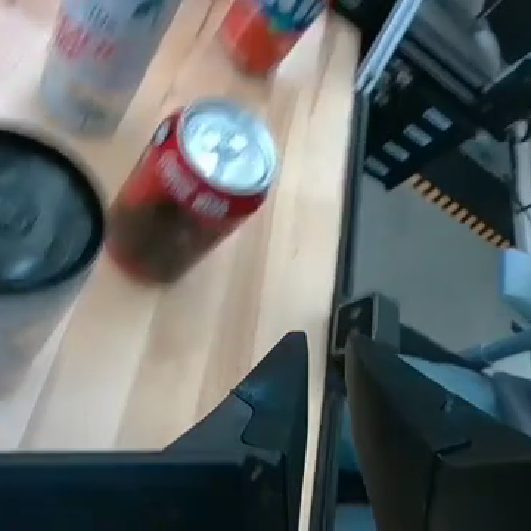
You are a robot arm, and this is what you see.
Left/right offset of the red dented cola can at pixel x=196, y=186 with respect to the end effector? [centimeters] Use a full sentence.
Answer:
I need to move sideways to line up with the red dented cola can at pixel x=196, y=186, and the move is 5.2 centimeters left.
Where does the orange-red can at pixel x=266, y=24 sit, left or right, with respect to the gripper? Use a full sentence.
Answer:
The lateral correction needed for the orange-red can at pixel x=266, y=24 is to the left.
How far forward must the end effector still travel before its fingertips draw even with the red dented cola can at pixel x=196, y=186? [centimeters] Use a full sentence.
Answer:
The red dented cola can at pixel x=196, y=186 lies ahead of the gripper tips, along the gripper axis, by 13.0 centimeters.
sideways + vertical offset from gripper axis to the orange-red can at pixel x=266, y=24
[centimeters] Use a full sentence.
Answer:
To line the gripper up with the orange-red can at pixel x=266, y=24 in its own frame, it should move 2.7 centimeters left and 11.4 centimeters up.
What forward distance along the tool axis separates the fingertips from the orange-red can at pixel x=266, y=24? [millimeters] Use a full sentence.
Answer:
In the gripper's forward direction, the gap from the tips to the orange-red can at pixel x=266, y=24 measures 357 millimeters.
